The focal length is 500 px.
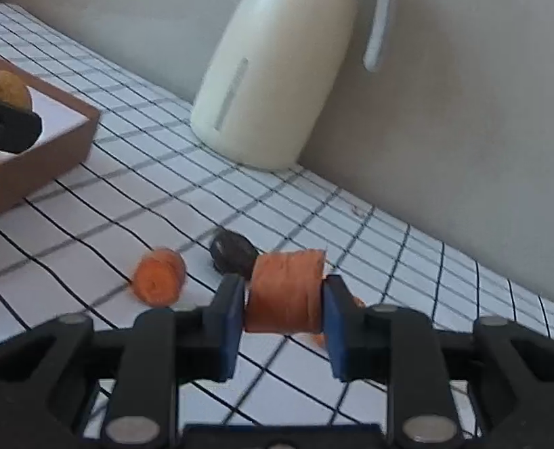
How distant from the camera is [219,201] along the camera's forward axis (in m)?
0.44

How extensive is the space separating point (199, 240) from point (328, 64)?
244mm

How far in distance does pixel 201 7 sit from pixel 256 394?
527 mm

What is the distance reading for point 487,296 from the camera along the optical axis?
497 millimetres

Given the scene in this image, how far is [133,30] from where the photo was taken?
0.66 m

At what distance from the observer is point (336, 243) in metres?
0.46

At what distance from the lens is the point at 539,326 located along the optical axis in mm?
477

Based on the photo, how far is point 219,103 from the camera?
0.51 meters

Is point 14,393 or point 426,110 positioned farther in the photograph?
point 426,110

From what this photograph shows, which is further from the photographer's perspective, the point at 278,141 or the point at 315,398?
the point at 278,141

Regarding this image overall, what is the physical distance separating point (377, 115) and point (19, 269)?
17.49 inches

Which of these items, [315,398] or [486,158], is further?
[486,158]

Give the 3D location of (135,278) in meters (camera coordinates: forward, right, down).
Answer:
(0.279, -0.080, 0.031)

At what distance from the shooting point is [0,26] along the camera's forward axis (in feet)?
1.90

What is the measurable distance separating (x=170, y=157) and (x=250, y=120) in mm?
92

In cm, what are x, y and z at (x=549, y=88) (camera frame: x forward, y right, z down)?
(50.3, 31.3, -14.8)

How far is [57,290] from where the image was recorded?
258 millimetres
